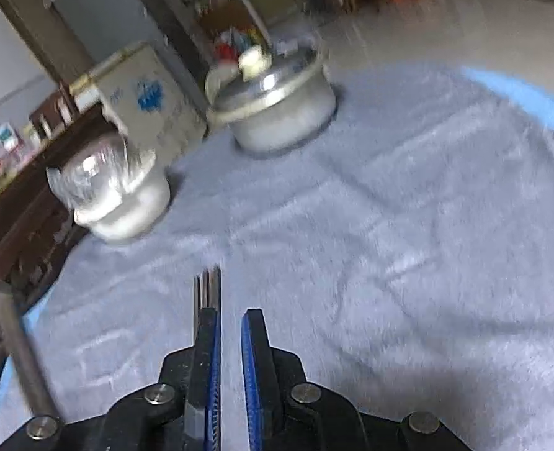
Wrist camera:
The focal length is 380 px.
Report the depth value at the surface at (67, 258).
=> 0.691 m
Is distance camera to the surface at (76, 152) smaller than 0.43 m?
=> no
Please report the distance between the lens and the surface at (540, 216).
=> 0.271 m
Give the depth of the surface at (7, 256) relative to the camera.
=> 0.578 m
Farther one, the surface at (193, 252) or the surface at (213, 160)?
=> the surface at (213, 160)
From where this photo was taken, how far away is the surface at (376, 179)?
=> 0.421 m
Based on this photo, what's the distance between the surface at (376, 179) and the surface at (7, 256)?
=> 0.637 m
